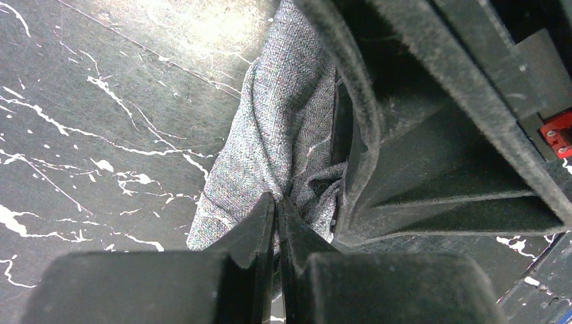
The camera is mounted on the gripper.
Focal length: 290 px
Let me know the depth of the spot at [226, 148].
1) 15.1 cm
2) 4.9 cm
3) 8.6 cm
1
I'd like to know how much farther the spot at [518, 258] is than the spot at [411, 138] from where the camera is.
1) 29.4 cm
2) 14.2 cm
2
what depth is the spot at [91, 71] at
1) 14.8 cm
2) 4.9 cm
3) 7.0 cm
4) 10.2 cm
1
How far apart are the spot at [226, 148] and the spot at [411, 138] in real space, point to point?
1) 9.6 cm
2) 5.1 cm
1
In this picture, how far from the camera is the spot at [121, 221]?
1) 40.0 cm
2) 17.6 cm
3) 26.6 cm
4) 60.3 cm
2
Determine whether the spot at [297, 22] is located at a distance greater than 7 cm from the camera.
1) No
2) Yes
2
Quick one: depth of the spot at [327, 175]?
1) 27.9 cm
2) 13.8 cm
2
